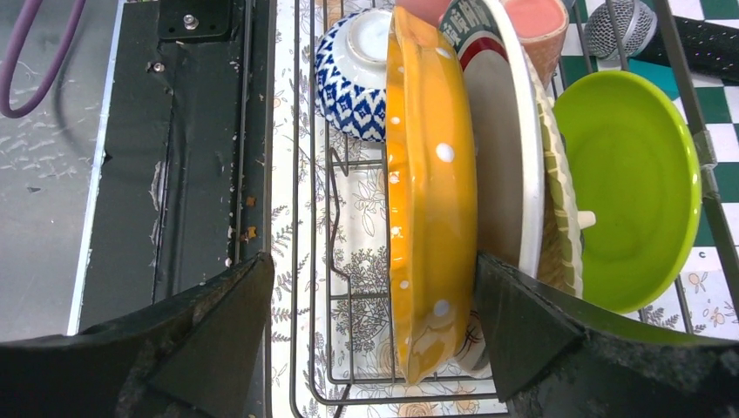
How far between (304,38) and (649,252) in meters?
0.334

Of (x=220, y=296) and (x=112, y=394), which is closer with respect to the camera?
(x=112, y=394)

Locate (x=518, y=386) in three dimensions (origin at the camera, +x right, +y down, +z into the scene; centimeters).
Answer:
(3.9, 4.6, 9.9)

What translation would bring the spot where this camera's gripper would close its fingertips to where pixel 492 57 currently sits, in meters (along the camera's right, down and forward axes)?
(0.055, -0.090, 0.022)

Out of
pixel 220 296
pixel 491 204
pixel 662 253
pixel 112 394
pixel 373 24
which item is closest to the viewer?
pixel 112 394

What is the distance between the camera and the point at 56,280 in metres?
0.309

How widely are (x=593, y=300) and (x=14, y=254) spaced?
1.476 feet

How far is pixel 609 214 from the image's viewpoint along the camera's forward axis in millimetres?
225

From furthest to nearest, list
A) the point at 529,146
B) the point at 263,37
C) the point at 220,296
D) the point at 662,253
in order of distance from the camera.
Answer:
the point at 263,37, the point at 662,253, the point at 529,146, the point at 220,296

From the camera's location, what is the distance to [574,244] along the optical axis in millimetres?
143

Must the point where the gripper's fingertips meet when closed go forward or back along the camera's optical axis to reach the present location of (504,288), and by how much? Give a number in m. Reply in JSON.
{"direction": "back", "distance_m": 0.039}

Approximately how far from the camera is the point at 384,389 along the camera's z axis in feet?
0.940

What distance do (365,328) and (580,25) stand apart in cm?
34.9

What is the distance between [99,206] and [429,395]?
12.49 inches

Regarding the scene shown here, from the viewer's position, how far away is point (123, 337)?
6.6 centimetres

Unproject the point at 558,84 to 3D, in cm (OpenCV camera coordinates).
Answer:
(17.2, -11.9, 34.7)

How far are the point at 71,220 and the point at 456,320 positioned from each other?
0.345 metres

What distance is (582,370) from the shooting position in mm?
69

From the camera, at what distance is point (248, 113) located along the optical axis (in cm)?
35.0

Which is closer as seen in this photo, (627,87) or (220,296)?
(220,296)

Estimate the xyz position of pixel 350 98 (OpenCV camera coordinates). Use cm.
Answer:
(-1.7, -8.6, 28.1)

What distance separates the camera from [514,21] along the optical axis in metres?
0.235

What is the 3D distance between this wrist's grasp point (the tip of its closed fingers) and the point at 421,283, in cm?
3.1

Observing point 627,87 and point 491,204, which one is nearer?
point 491,204

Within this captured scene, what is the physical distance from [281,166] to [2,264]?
0.810 feet

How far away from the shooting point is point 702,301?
0.298m

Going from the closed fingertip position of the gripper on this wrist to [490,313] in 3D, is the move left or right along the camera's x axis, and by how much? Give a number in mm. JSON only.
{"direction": "right", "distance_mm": 39}
